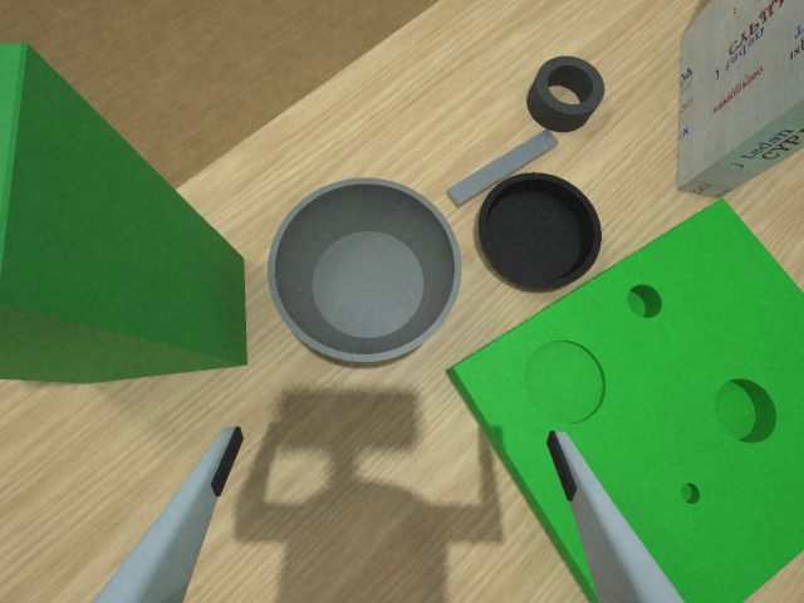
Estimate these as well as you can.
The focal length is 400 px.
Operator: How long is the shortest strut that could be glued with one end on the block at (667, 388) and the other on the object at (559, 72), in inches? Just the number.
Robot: 4
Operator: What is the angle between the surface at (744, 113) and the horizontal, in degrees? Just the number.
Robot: 90
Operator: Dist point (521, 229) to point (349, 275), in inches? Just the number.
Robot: 5
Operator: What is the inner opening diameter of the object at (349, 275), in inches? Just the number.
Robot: 4
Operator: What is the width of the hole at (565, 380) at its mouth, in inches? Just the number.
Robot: 2
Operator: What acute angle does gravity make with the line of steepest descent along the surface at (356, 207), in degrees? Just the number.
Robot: 24
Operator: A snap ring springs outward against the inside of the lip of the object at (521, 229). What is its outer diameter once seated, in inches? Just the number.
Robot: 3
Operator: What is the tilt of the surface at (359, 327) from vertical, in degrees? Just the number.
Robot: 90
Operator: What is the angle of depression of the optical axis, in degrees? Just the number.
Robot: 76
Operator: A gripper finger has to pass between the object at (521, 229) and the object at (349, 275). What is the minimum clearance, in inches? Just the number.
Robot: 1
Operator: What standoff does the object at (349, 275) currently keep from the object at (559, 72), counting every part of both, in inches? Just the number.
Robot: 5
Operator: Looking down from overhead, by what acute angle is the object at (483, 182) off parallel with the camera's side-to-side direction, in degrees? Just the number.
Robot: 34
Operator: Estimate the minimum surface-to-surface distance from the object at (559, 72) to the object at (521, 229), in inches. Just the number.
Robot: 2
